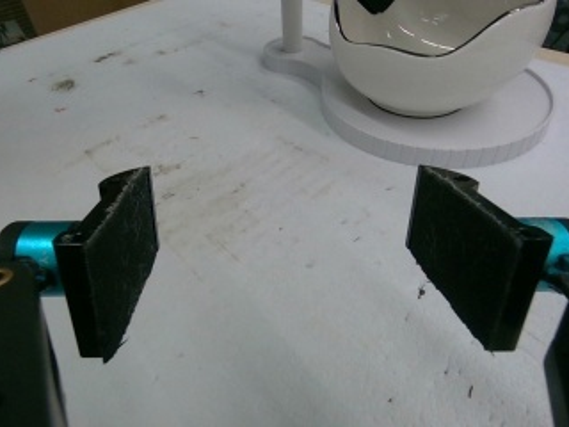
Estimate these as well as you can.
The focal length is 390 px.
Q: What depth does the camera see the spot at (x=288, y=31) at, in millimeters? Roughly is fine. Write numbers in words.
A: Three hundred sixty-nine millimetres
Q: Does the spot at (x=472, y=232) or the spot at (x=473, y=351) sit farther from the camera?
A: The spot at (x=473, y=351)
Q: Tell me the distance between the camera and the spot at (x=347, y=237). I need it in millimeters. Roughly is fine. Write numbers in words.
A: Two hundred twenty-three millimetres
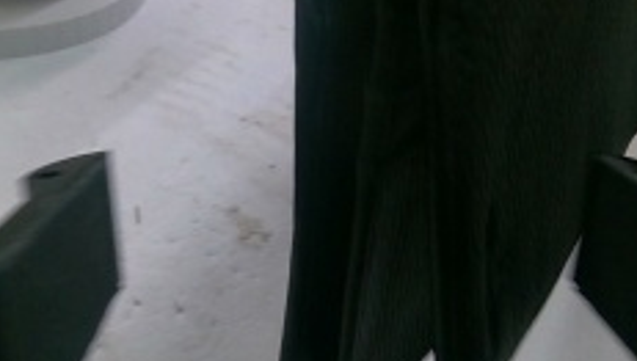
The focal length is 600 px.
Q: What depth does the camera see the spot at (x=42, y=119) at, in millimeters? Roughly is fine. Write numbers in words.
A: Two hundred forty-two millimetres
Q: Does the spot at (x=1, y=122) or the spot at (x=6, y=315) sit farther from the camera?
A: The spot at (x=1, y=122)
Q: Tell me the distance between the camera and the spot at (x=260, y=31). I need it in millimeters. Roughly is fine. Write numbers in words.
A: Three hundred thirty millimetres
